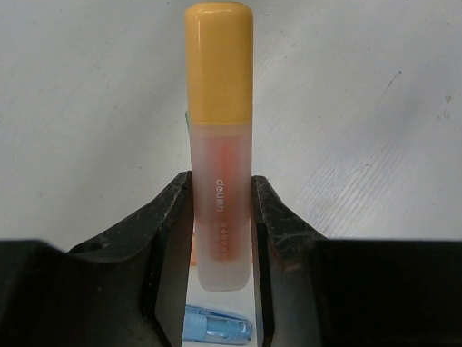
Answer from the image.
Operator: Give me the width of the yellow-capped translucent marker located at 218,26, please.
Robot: For the yellow-capped translucent marker located at 218,26, the width is 0.022 m.
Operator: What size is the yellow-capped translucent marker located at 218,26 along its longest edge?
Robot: The longest measurement of the yellow-capped translucent marker located at 218,26 is around 0.115 m.
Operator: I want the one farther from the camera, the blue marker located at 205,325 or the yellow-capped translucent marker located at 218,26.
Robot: Of the blue marker located at 205,325 and the yellow-capped translucent marker located at 218,26, the one sitting further away is the blue marker.
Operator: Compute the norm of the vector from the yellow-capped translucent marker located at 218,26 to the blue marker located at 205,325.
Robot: The yellow-capped translucent marker located at 218,26 and the blue marker located at 205,325 sit about 0.243 m from each other.
